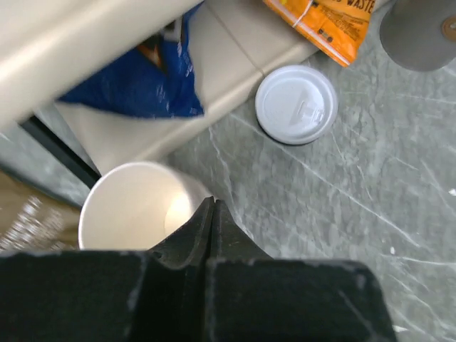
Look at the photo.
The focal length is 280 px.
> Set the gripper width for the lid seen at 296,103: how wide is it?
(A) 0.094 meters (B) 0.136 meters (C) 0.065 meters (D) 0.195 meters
(A)
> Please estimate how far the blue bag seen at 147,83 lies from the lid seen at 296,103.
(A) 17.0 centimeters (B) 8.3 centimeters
(A)
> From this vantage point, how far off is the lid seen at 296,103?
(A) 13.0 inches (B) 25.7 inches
(A)
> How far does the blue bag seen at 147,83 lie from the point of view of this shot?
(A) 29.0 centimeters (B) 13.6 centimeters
(A)
